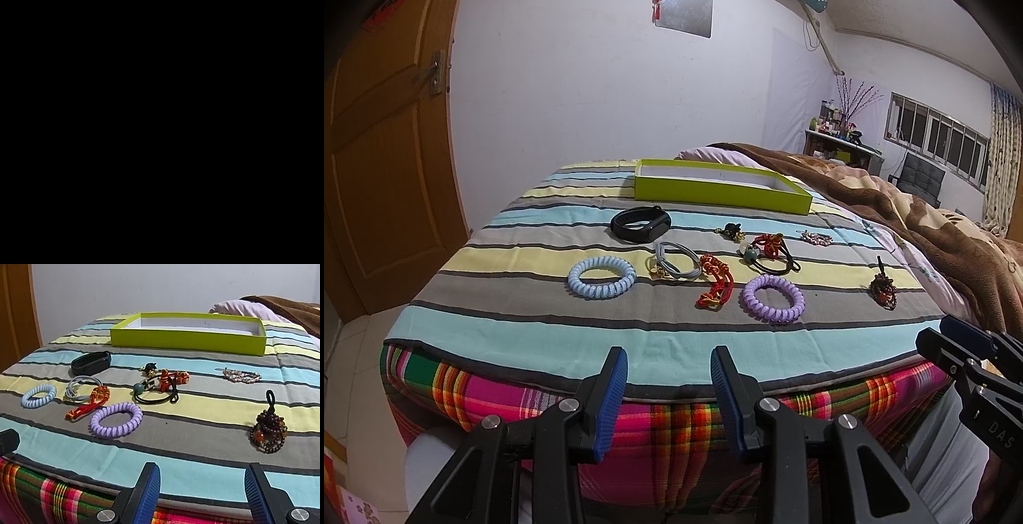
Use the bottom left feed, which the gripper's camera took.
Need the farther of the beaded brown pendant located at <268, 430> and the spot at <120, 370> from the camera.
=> The spot at <120, 370>.
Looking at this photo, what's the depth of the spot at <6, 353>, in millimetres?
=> Approx. 1101 millimetres.
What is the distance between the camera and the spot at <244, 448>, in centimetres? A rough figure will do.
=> Approx. 19 centimetres.
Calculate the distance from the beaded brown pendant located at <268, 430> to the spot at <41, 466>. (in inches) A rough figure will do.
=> Approx. 8 inches.
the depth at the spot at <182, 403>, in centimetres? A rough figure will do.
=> Approx. 26 centimetres.
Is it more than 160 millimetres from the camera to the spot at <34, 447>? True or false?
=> True.
